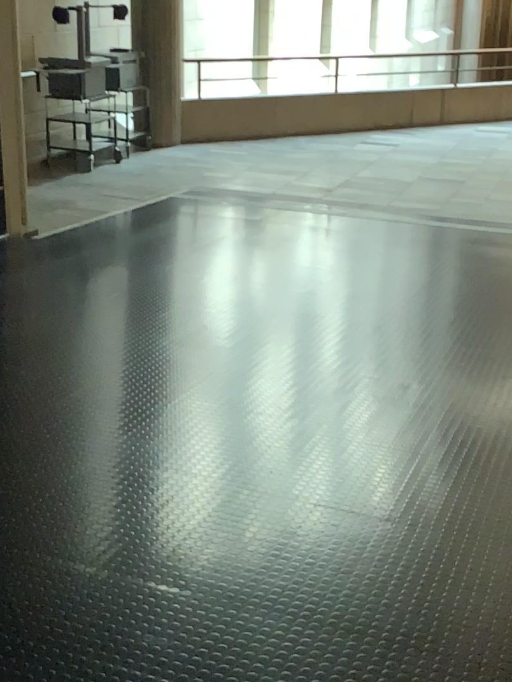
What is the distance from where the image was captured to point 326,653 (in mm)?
2488

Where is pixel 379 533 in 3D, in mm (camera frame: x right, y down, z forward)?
(365, 569, 3065)

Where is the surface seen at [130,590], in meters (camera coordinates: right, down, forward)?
(-0.32, 0.64, 2.71)

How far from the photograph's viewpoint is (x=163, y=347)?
4.55 metres

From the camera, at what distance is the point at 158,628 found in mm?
2552

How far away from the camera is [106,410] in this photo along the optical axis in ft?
12.8

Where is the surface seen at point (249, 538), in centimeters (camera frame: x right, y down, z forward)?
(-2, 57, 301)

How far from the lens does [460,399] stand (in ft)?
13.3

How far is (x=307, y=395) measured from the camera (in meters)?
4.08

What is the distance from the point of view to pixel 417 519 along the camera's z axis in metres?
3.15

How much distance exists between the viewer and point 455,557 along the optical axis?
9.60ft

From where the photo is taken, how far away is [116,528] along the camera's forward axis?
3.02m
